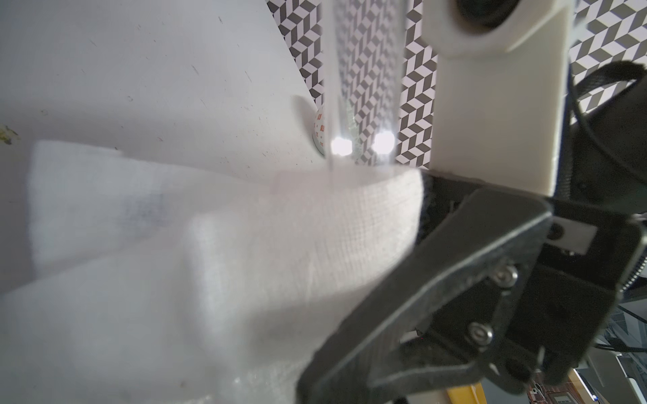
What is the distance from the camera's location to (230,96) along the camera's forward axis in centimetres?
27.7

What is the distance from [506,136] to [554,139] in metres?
0.014

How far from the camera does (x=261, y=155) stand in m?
0.291

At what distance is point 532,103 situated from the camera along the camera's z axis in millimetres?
76

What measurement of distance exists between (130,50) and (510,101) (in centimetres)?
27.2

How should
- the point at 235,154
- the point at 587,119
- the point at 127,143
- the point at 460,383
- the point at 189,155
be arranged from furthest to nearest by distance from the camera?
1. the point at 235,154
2. the point at 189,155
3. the point at 127,143
4. the point at 587,119
5. the point at 460,383

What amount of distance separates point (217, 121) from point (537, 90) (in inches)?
10.50

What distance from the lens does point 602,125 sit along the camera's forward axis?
0.113 meters

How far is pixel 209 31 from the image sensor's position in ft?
0.933

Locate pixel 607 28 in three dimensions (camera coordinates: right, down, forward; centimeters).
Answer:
(48.7, -32.8, 41.6)

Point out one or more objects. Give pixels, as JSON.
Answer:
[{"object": "white tissue", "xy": [245, 262]}]

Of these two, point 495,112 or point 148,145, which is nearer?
point 495,112

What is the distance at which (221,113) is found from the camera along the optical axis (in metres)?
0.253

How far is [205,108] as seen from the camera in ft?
0.768

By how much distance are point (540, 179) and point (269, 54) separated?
1.519ft

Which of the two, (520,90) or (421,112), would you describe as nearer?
(520,90)

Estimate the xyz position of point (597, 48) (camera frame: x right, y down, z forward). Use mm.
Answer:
(485, -301, 429)

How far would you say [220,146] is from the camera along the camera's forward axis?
23.4cm
